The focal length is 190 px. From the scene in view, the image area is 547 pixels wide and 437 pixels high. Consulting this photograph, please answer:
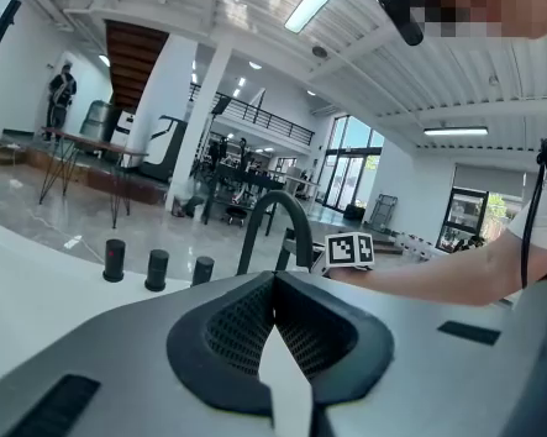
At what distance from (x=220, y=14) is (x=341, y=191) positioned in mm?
4944

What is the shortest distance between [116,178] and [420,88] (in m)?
4.803

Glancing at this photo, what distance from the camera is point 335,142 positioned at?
4.944 m

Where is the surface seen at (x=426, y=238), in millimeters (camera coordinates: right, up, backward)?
(3903, -675, -4074)

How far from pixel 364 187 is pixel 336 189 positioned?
829mm

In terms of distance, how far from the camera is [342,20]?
4.376ft

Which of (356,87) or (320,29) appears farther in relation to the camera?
(356,87)

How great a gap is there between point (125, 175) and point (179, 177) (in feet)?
2.654

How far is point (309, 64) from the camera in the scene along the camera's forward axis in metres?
2.450

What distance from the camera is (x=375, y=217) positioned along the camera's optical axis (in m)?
5.112

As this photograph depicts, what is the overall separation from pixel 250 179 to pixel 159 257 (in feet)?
7.501

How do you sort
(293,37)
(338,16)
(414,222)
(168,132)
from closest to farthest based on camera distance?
1. (338,16)
2. (293,37)
3. (168,132)
4. (414,222)

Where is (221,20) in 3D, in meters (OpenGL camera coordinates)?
(-0.783, 2.850, -1.727)

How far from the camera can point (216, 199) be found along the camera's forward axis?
265.4 cm

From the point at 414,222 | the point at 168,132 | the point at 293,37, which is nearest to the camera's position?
the point at 293,37

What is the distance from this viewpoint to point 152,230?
1.830 meters

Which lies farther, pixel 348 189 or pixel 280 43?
pixel 348 189

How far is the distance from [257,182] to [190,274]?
159.1cm

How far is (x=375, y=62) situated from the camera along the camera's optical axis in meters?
1.866

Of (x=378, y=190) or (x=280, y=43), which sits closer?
(x=280, y=43)

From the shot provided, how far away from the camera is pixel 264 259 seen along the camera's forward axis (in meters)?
2.153

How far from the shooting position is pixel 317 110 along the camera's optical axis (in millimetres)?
4918

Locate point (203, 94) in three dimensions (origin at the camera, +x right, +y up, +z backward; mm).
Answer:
(-1049, 1780, -2232)
